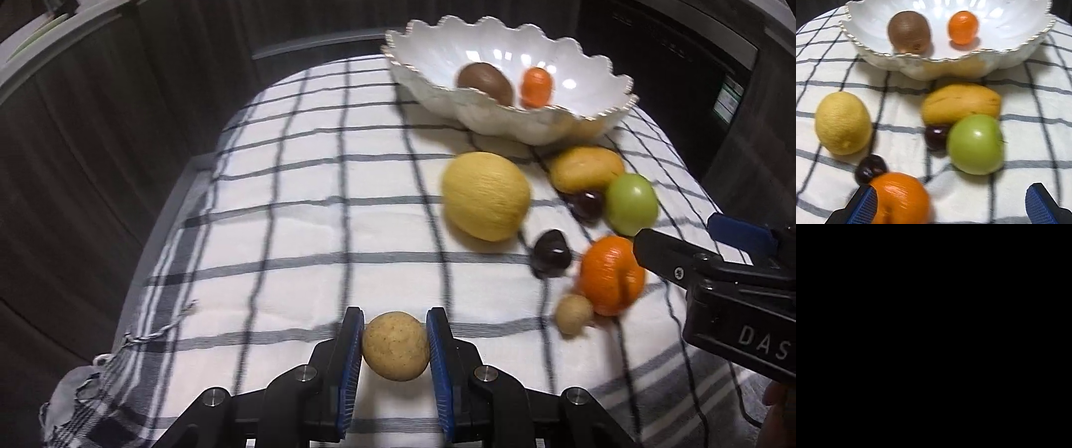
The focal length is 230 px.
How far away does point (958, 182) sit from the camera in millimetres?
184

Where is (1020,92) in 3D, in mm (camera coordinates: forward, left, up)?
(249, -100, 24)

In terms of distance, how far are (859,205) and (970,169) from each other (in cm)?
10.0

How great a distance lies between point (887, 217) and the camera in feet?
0.441

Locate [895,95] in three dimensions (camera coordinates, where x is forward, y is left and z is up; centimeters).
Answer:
(25.7, 4.4, 1.9)

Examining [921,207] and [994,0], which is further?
[994,0]

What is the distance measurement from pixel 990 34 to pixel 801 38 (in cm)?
35.3

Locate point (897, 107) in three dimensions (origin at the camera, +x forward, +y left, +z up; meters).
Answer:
(0.245, 0.040, 0.005)

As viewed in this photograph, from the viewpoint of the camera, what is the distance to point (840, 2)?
34.40 inches

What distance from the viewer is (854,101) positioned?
0.194 m

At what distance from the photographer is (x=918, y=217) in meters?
0.137

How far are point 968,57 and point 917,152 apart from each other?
0.319 ft

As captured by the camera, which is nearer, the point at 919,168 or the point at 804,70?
the point at 919,168

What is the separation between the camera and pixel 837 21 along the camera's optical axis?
1.326 ft

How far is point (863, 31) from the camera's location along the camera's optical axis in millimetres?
293

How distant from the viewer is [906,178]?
0.150 m

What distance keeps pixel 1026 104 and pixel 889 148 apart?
0.500 feet

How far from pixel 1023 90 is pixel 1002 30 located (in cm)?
12.2

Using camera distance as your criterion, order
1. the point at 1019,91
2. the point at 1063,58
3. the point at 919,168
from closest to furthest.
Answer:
1. the point at 919,168
2. the point at 1019,91
3. the point at 1063,58

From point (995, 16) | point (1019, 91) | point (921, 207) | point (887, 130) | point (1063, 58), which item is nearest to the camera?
point (921, 207)

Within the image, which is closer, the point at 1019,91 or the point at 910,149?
the point at 910,149

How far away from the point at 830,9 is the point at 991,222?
1.072m

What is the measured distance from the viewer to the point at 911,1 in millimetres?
368
